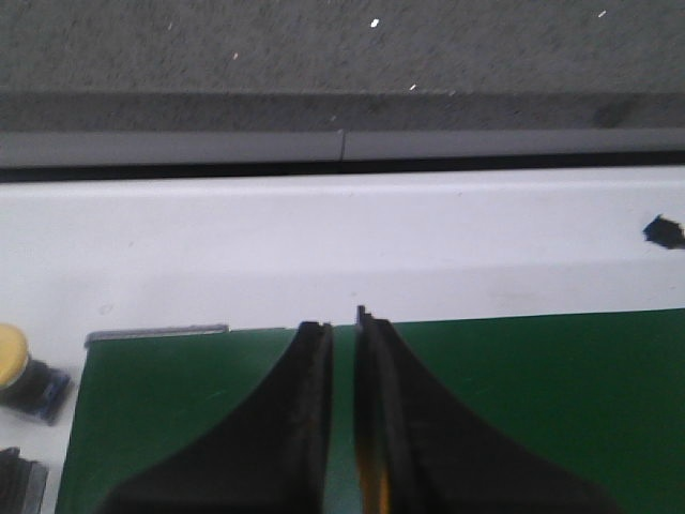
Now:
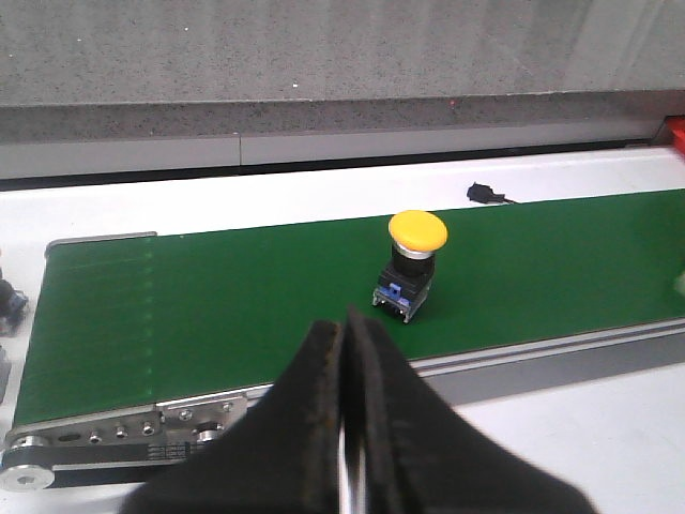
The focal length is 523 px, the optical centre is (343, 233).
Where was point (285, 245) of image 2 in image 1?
hidden
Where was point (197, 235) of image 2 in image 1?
[285, 330]
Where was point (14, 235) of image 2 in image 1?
[61, 256]
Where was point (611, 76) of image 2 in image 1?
out of view
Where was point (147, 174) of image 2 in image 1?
[224, 167]
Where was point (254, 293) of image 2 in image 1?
hidden
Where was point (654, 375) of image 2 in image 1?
out of view
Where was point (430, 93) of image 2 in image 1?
[629, 87]
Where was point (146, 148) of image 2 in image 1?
[223, 141]
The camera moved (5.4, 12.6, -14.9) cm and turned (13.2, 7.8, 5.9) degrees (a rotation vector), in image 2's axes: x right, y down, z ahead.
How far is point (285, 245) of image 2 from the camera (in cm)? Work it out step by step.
In image 1: hidden, so can't triangulate
Estimated depth ≈ 42.1 cm
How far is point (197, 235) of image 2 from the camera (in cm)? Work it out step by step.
In image 1: (285, 330)
Lens distortion: small
Without the rotation = (285, 330) rotated by (-13.2, -7.8, -5.9) degrees = (222, 477)
Parallax in y = 477 - 235 = 242 px
Pixels from centre = 477 - 233 = 244 px
Depth = (focal length * move down - pixels from centre * move ahead) / parallax = (523 * 12.6 - 244 * (-14.9)) / 242 = (6589.8 - (-3635.6)) / 242 = 10225.4 / 242 = 42.3 cm
